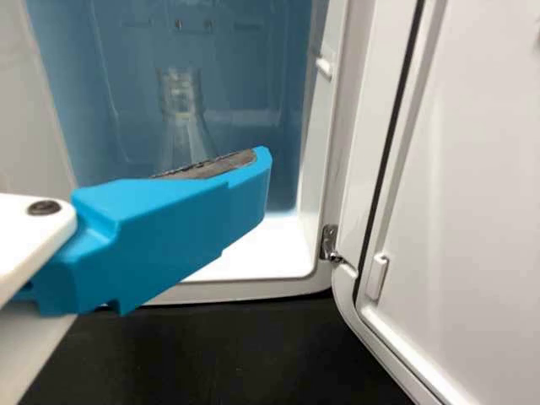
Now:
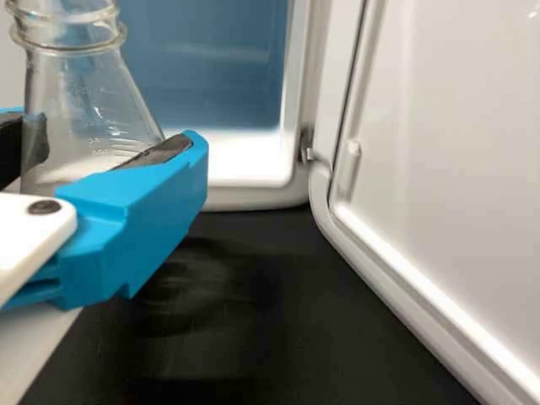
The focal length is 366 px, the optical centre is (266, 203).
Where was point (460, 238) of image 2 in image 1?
[501, 372]
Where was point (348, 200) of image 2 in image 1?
[376, 304]
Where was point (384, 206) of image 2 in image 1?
[416, 319]
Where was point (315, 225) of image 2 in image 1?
[339, 314]
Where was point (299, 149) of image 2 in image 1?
[322, 244]
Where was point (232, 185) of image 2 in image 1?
[254, 277]
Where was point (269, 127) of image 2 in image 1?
[285, 209]
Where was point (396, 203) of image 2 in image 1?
[430, 320]
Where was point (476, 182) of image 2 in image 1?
[517, 325]
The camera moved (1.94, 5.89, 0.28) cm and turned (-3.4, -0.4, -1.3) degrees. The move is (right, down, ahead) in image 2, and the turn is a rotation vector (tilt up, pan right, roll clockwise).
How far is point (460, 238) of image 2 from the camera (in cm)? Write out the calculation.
Match in image 1: (501, 372)
Lens distortion: small
Corrected for the turn = (501, 372) rotated by (3.4, 0.4, 1.3) degrees = (495, 352)
Disparity in y = 352 - 238 = 114 px
Pixels from centre = 352 - 203 = 149 px
Depth = (focal length × move down - pixels from centre × move ahead) / disparity = (366 × 5.89 - 149 × 0.28) / 114 = (2155.74 - 41.72) / 114 = 2114.02 / 114 = 18.5 cm
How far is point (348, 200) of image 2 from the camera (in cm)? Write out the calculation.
Match in image 1: (376, 304)
Lens distortion: small
Corrected for the turn = (376, 304) rotated by (3.4, 0.4, 1.3) degrees = (375, 284)
Disparity in y = 284 - 200 = 84 px
Pixels from centre = 284 - 203 = 81 px
Depth = (focal length × move down - pixels from centre × move ahead) / disparity = (366 × 5.89 - 81 × 0.28) / 84 = (2155.74 - 22.68) / 84 = 2133.06 / 84 = 25.4 cm
